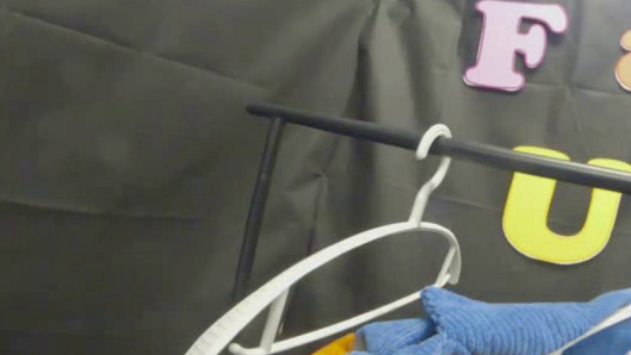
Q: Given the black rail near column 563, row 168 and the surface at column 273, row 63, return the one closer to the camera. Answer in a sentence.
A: Looking at the black rail near column 563, row 168 and the surface at column 273, row 63, the camera sits closer to the black rail near column 563, row 168.
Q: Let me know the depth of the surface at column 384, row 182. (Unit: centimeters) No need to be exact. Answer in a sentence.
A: From where the picture was taken, the surface at column 384, row 182 is about 99 centimeters away.
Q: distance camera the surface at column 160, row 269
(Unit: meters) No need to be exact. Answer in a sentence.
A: The range from the camera to the surface at column 160, row 269 is 0.81 meters.
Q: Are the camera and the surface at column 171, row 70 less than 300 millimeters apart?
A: nope
